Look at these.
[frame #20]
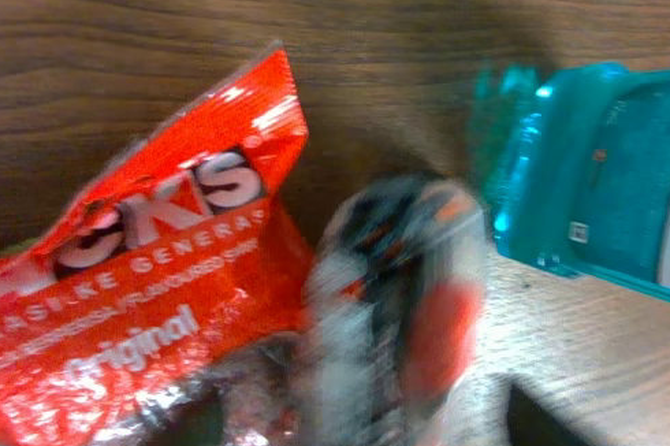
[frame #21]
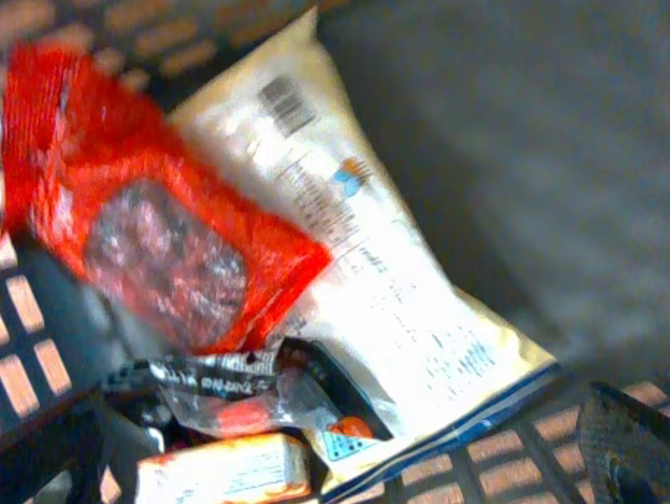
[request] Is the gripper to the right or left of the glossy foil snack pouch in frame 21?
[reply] right
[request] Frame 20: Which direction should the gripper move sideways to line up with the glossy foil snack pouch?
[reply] left
